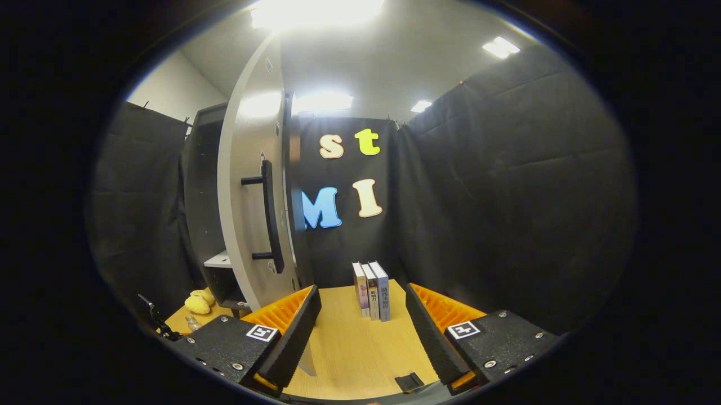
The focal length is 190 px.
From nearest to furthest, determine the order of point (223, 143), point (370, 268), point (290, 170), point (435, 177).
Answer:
1. point (223, 143)
2. point (290, 170)
3. point (370, 268)
4. point (435, 177)

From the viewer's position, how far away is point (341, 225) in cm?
123.4

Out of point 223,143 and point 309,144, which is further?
point 309,144

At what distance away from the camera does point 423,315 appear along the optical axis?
9.2 cm

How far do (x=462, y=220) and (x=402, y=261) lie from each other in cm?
60.4

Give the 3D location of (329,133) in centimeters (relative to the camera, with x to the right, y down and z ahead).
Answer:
(-25.9, -66.2, 132.6)

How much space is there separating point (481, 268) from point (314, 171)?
124.3 centimetres

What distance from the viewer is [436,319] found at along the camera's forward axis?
0.085 meters

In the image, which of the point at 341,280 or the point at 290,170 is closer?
the point at 290,170

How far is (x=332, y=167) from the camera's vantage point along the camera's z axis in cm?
128.8

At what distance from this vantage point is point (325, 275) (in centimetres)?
116.9

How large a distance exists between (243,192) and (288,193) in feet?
1.044

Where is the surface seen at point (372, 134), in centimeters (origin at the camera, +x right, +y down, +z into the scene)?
(9.1, -68.7, 140.2)

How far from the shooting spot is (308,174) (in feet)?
4.090

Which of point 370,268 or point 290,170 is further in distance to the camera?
point 370,268

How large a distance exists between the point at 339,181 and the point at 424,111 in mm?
828

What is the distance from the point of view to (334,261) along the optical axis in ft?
3.909

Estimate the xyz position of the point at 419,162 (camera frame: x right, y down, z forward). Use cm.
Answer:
(38.6, -33.3, 114.0)

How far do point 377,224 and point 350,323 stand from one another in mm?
790

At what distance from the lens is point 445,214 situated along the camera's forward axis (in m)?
0.935

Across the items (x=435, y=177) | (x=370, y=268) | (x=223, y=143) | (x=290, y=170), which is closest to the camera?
(x=223, y=143)

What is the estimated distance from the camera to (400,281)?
4.075ft

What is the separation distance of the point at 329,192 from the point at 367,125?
751mm
